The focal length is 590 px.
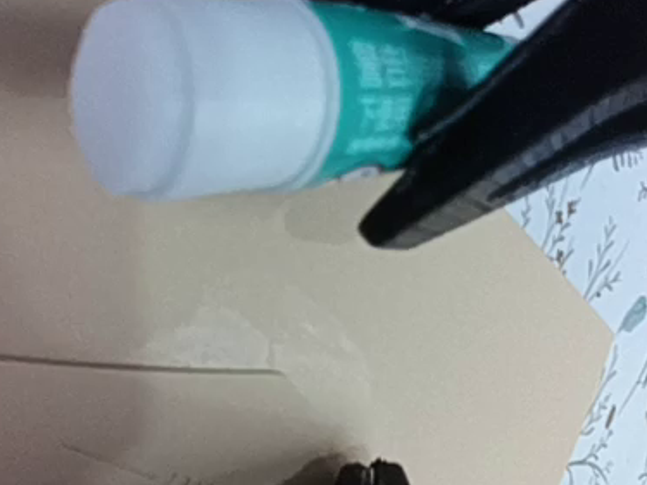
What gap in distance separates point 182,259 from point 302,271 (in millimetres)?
20

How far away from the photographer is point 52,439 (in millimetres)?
67

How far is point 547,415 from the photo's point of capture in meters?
0.144

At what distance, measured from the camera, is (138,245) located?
0.072 m

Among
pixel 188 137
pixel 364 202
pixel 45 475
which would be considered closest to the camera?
pixel 188 137

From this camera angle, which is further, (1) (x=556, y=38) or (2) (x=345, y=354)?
(2) (x=345, y=354)

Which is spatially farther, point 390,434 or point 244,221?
point 390,434

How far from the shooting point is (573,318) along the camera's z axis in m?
0.148

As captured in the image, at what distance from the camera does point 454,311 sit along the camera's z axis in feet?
0.371

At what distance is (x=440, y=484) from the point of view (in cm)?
11.7

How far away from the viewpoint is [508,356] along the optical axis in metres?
0.127

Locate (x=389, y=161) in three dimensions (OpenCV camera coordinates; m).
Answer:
(0.007, -0.008, 0.060)

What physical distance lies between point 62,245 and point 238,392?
0.033m

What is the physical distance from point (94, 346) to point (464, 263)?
0.072m

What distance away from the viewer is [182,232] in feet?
0.249

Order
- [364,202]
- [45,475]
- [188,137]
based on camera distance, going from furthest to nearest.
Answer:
1. [364,202]
2. [45,475]
3. [188,137]

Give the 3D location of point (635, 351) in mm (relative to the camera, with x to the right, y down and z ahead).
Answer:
(108, 40, 183)

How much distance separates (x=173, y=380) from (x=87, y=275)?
1.9cm

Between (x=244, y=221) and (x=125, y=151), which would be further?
(x=244, y=221)

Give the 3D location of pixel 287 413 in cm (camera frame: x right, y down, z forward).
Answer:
(-0.6, 2.7, 8.9)

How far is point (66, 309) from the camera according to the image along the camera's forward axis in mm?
67
